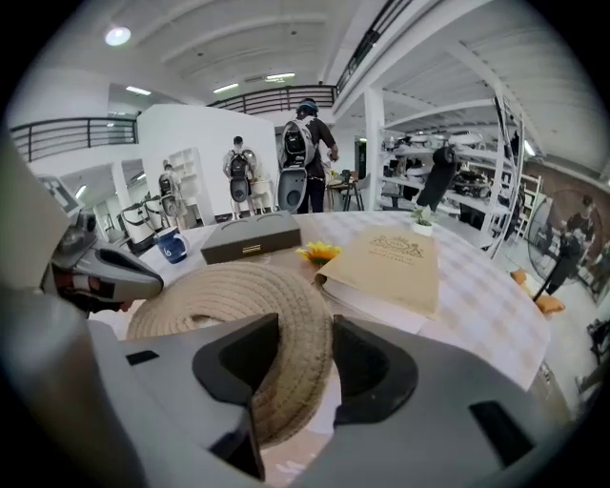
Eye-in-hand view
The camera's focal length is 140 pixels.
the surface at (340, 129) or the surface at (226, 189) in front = The surface at (226, 189)
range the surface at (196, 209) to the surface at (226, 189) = 3.1 ft
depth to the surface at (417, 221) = 1.1 ft
